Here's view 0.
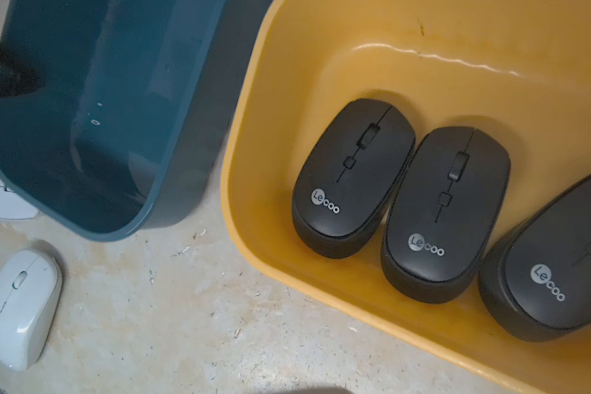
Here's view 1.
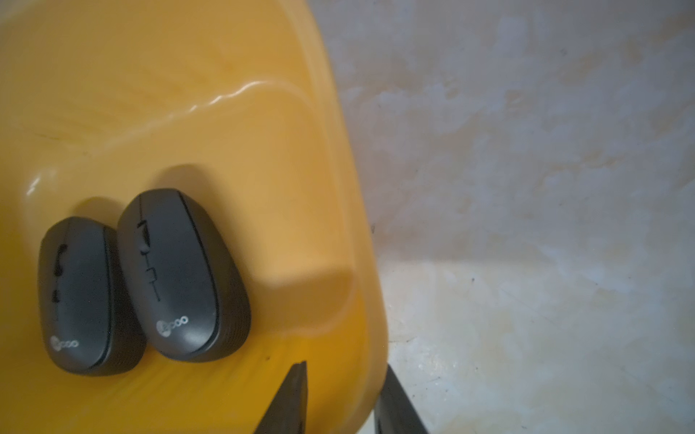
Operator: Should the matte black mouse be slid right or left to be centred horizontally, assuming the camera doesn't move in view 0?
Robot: left
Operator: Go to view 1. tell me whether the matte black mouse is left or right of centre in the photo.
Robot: left
